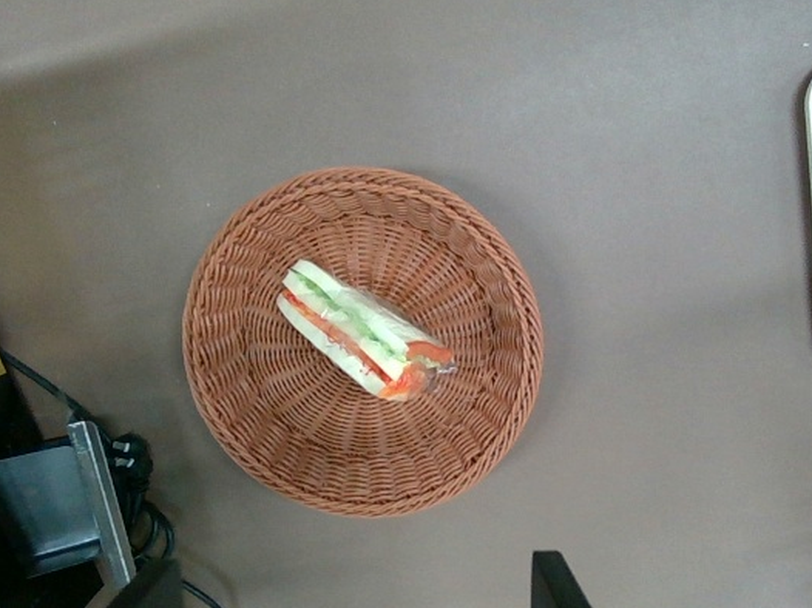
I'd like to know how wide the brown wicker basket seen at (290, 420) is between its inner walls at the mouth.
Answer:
~27.4 centimeters.
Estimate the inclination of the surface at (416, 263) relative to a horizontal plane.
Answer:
~9 deg.
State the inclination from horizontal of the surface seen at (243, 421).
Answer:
~61 deg.
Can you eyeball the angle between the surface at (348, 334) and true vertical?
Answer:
~47 deg.
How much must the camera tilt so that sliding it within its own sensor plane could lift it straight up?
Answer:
~80 deg.
